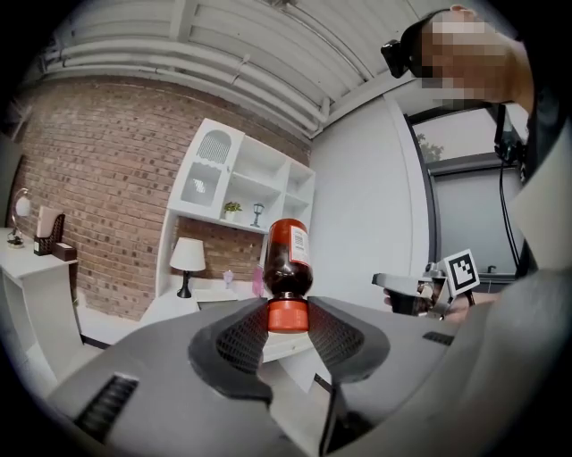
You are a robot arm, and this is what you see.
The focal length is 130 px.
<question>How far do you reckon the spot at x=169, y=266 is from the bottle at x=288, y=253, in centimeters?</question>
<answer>112.3 centimeters</answer>
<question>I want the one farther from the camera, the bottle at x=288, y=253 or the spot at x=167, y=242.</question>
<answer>the spot at x=167, y=242</answer>
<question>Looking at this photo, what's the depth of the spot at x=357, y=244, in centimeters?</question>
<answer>93.1 centimeters</answer>
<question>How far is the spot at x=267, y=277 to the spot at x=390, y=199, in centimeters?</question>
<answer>102.0 centimeters</answer>
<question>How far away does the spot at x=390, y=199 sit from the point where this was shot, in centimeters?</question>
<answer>79.1 centimeters</answer>
